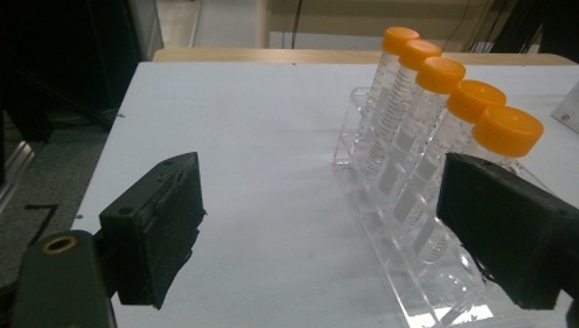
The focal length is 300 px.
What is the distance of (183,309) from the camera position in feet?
0.54

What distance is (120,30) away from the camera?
1.17 metres

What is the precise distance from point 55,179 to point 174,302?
4.017ft

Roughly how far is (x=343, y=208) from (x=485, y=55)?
54.2 centimetres

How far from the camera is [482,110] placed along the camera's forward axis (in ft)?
0.40

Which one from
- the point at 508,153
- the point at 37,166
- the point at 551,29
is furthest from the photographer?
the point at 551,29

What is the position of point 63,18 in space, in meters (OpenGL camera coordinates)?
(-0.757, 0.488, -0.986)

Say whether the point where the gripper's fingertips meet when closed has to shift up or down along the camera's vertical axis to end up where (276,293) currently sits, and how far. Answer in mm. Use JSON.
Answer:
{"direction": "down", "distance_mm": 75}

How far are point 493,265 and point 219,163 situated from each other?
210 millimetres

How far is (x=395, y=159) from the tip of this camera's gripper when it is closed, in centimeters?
7.8

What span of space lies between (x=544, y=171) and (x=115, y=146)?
40.3 centimetres

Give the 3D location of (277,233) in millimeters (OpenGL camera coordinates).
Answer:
(-8, -48, -207)

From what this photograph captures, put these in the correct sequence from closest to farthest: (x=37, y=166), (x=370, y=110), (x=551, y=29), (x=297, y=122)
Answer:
(x=370, y=110)
(x=297, y=122)
(x=37, y=166)
(x=551, y=29)

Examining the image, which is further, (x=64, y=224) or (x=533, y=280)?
(x=64, y=224)

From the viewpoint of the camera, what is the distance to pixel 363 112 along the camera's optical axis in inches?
8.14

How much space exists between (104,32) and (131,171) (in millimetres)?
1145

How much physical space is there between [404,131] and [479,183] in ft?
0.30

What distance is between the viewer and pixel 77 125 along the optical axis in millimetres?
1300

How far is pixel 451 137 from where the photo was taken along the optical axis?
0.14 m

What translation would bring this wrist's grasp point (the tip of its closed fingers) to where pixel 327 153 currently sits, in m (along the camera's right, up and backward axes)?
(0.025, 0.011, -0.164)

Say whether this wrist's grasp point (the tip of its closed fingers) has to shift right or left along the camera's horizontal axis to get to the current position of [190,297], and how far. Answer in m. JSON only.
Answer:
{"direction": "left", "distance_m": 0.067}

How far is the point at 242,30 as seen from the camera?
2.42 metres

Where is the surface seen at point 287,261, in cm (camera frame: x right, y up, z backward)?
(-0.1, -6.3, -19.2)

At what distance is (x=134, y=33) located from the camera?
4.049 ft

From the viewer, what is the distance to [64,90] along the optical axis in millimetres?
1172

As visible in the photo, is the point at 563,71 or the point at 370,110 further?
the point at 563,71
